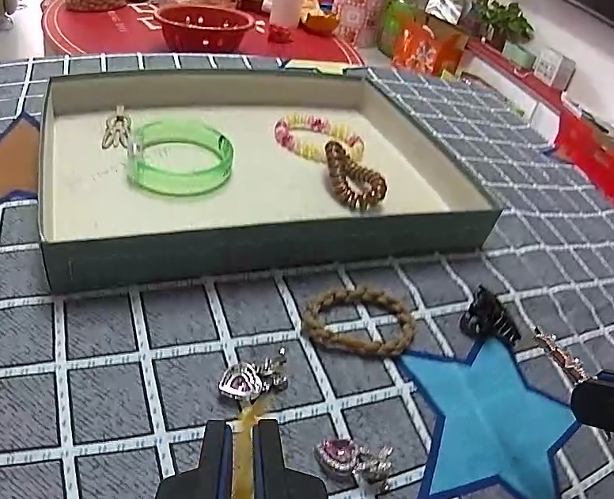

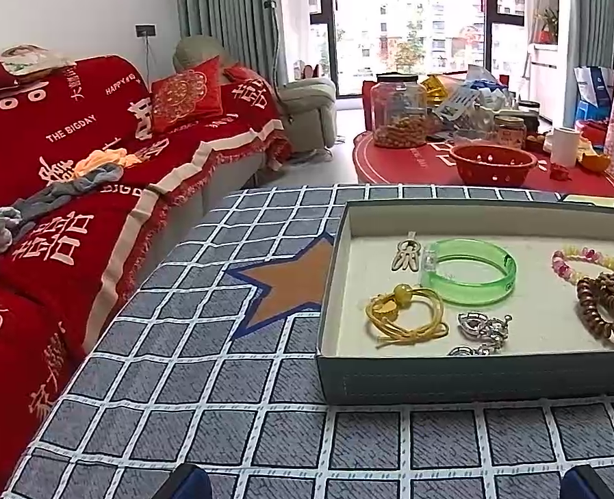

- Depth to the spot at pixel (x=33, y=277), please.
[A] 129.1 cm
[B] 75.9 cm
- [B] 75.9 cm
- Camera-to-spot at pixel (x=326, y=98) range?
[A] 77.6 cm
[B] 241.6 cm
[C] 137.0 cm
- [B] 241.6 cm
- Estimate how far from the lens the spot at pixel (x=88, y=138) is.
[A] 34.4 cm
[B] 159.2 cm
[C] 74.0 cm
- [B] 159.2 cm
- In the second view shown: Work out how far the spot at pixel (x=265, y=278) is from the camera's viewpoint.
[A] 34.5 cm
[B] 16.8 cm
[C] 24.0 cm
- [A] 34.5 cm
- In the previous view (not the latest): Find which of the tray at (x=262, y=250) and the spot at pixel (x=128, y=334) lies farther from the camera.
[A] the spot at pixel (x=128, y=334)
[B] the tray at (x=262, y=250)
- [B] the tray at (x=262, y=250)
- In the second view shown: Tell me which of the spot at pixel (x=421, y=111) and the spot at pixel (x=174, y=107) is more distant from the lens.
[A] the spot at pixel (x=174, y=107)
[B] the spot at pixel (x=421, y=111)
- [A] the spot at pixel (x=174, y=107)
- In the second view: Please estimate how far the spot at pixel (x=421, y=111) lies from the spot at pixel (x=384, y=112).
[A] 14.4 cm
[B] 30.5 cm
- [A] 14.4 cm
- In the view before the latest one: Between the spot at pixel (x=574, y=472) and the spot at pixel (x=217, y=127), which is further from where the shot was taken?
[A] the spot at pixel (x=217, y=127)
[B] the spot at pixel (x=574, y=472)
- [A] the spot at pixel (x=217, y=127)
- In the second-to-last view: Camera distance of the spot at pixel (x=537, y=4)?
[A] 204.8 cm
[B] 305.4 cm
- [A] 204.8 cm
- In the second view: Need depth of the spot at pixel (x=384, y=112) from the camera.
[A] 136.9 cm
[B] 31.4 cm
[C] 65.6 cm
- [A] 136.9 cm
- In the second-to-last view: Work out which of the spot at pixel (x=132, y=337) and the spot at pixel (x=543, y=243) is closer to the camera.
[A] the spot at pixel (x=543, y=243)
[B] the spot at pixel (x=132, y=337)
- [B] the spot at pixel (x=132, y=337)
